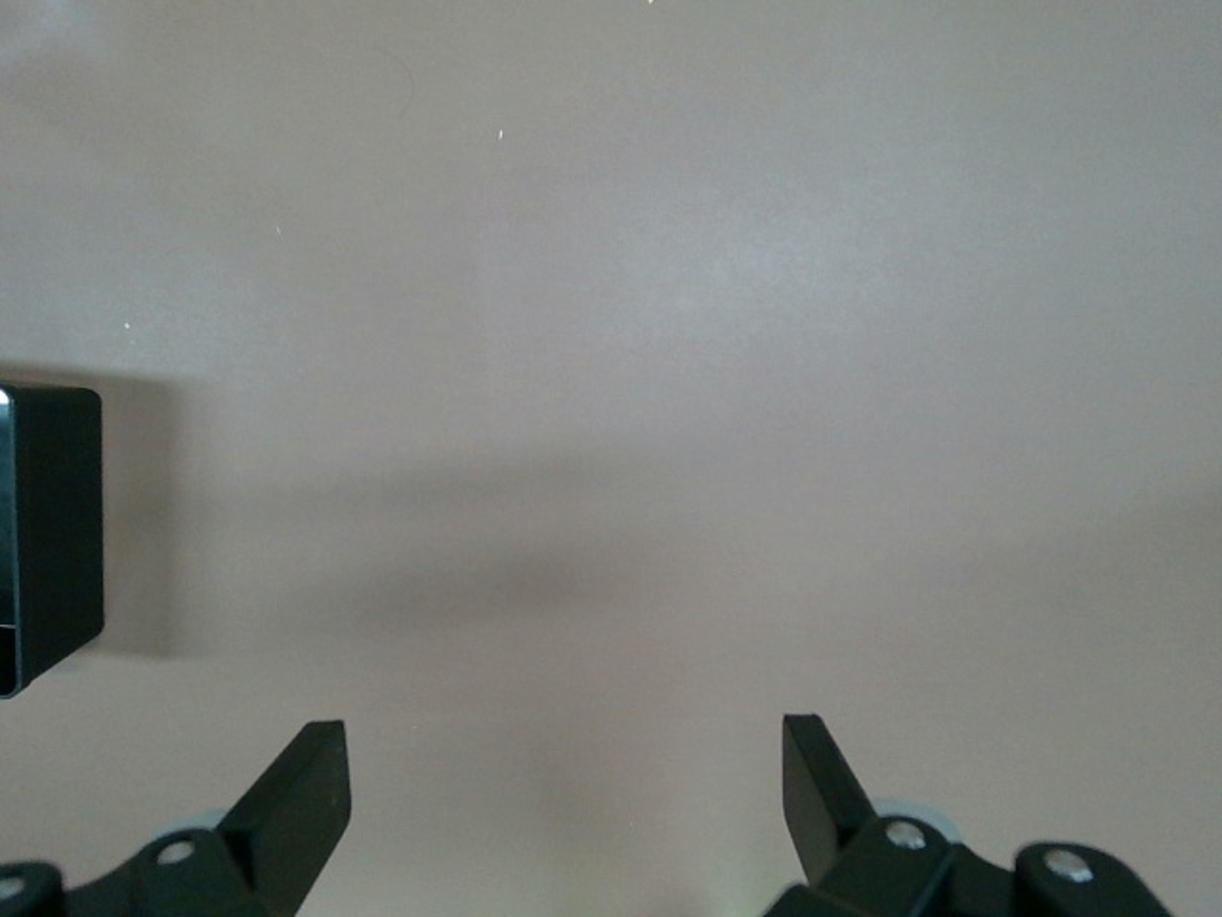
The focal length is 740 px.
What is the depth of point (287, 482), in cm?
63.9
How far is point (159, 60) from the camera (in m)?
0.594
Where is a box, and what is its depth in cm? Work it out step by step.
Location: (48, 543)
Opposite edges: (52, 386), (52, 665)
Size in the image = 665 − 386 = 279 px
Actual size ≈ 22.3 cm
Distance from the camera = focal length × actual size / size in the image = 740 × 22.3 / 279 = 59.1 cm
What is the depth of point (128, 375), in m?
0.629
